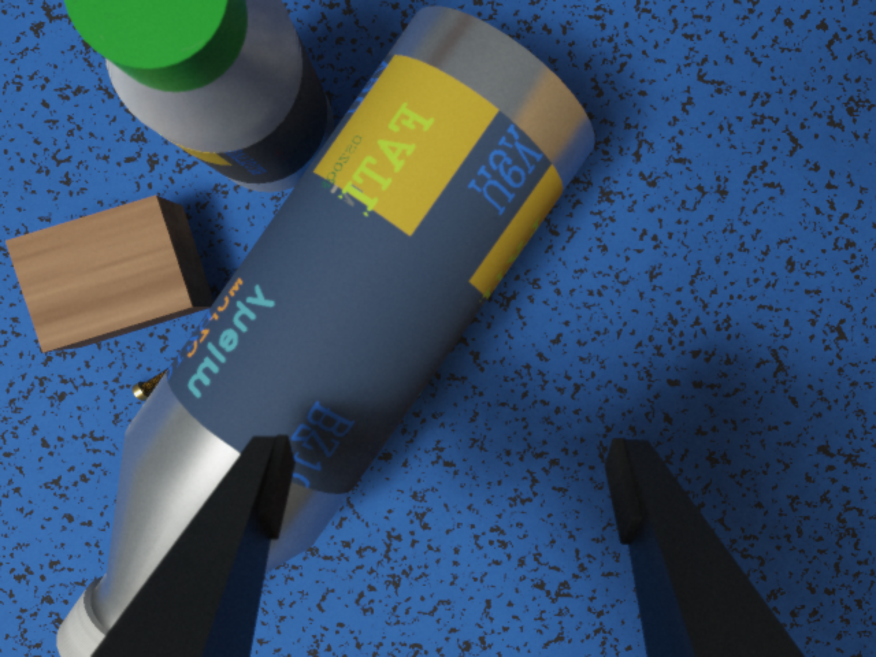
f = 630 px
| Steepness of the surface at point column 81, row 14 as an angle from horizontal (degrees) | 0 |
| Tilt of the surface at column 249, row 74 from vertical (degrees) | 25 |
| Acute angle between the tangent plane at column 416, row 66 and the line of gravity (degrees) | 55 |
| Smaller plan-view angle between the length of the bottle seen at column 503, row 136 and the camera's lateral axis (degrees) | 55 |
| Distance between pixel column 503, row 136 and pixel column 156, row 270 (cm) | 11 |
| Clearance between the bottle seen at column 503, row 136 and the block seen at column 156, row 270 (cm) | 1 |
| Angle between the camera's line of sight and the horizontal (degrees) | 87 |
